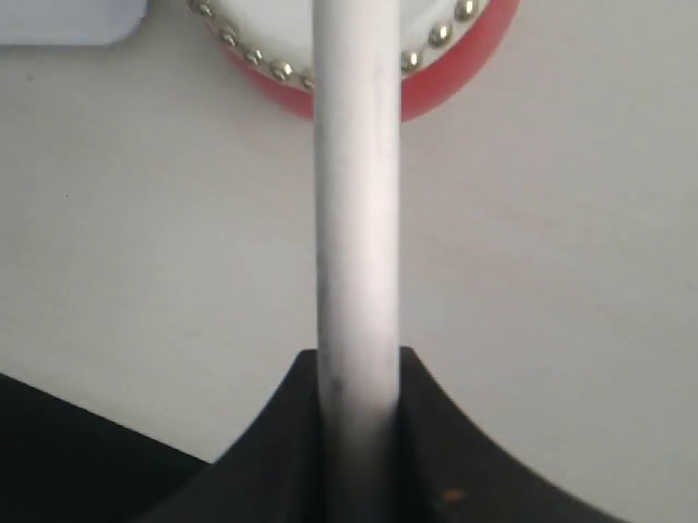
How far does the camera sit from pixel (x=579, y=84)?

Estimated at 0.278 meters.

How far does the camera sit from pixel (x=443, y=268)?

Estimated at 0.297 meters.

How far does the camera sit from pixel (x=527, y=274)?

Estimated at 0.291 meters.

How far does the camera sit from pixel (x=384, y=483)?

Estimated at 0.087 meters.

How far does the camera sit from pixel (x=354, y=408)?

Estimated at 0.084 meters.

How far does the camera sit from pixel (x=456, y=28)?

Estimated at 0.198 meters.

Find the distance between pixel (x=359, y=316) and the camera.

Looks like 0.079 meters.

